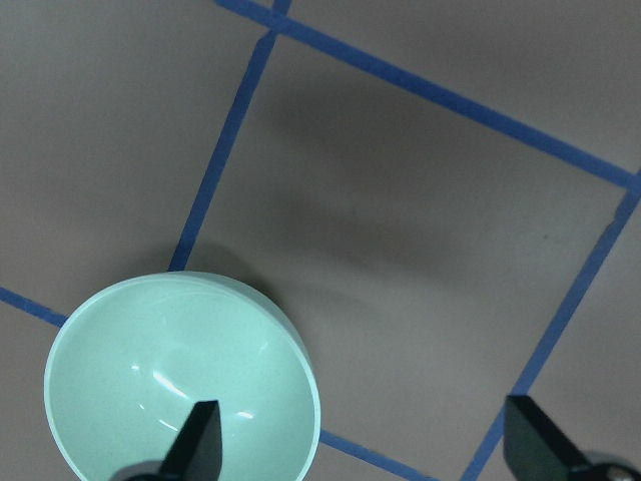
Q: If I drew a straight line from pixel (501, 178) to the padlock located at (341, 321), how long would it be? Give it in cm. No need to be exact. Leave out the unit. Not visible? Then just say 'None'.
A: None
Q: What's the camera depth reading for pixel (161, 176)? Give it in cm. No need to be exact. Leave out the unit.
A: 29
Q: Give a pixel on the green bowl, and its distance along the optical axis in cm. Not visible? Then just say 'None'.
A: (181, 381), 30 cm
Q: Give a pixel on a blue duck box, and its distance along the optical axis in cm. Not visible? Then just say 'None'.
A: None
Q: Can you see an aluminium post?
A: no
